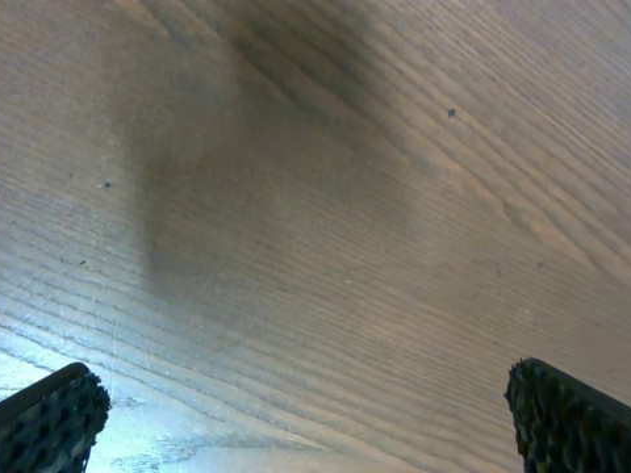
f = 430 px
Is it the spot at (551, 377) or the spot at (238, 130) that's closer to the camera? The closer one is the spot at (551, 377).
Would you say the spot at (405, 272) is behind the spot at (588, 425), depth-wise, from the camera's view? yes
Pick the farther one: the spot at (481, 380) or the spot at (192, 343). It's the spot at (481, 380).
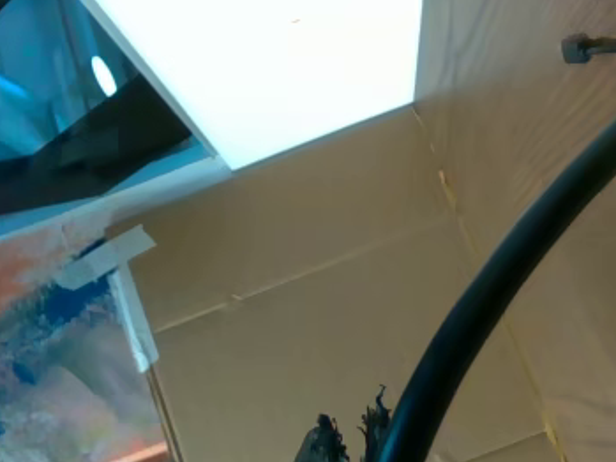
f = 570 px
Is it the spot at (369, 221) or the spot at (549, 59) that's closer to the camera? The closer one is the spot at (549, 59).
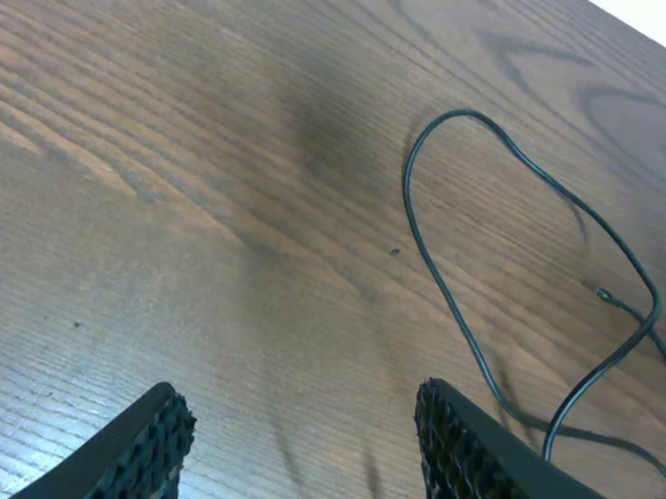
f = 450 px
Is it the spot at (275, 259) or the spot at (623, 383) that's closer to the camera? The closer one is the spot at (275, 259).
